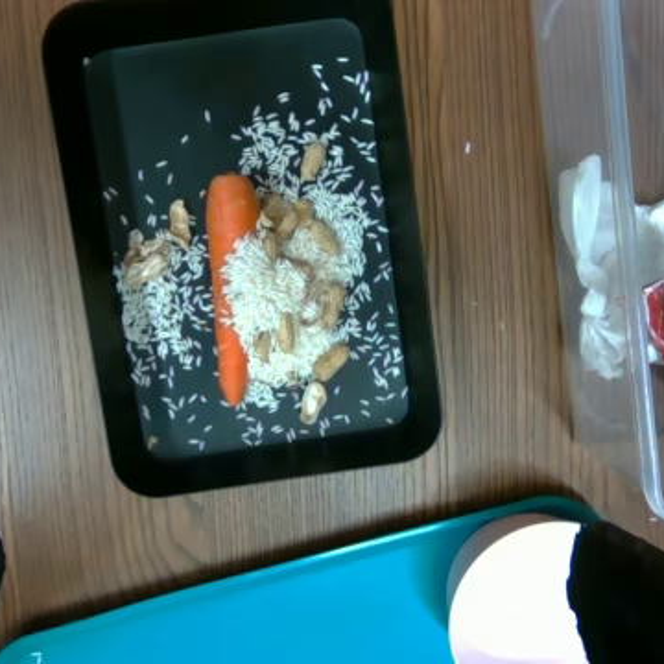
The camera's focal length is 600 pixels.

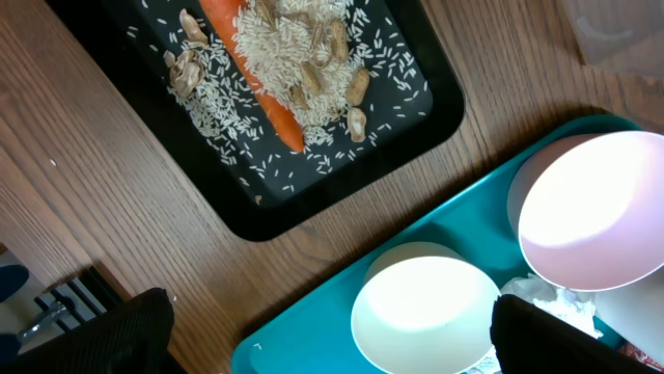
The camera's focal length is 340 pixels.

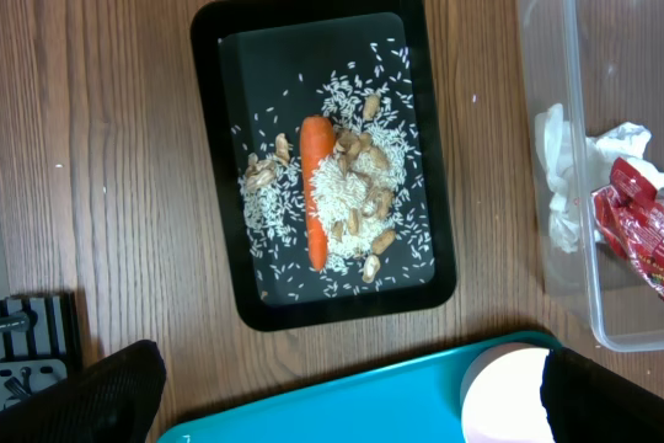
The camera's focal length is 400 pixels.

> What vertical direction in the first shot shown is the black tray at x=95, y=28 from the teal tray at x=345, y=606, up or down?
Up.
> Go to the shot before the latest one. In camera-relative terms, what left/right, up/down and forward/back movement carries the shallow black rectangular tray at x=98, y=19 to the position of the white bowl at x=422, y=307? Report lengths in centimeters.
Right: 24.6 cm, down: 22.8 cm, forward: 7.6 cm.
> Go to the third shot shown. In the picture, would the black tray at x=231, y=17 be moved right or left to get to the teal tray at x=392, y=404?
Right.
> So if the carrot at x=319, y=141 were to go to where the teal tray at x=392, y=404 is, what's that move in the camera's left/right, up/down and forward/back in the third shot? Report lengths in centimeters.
Right: 6.6 cm, down: 24.1 cm, forward: 5.1 cm.
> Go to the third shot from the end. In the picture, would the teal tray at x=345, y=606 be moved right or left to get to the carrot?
Left.
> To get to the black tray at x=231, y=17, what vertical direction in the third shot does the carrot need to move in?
Up.
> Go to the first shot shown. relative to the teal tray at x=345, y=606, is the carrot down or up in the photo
Up.
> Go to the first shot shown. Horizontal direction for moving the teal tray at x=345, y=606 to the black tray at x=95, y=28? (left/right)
Left.
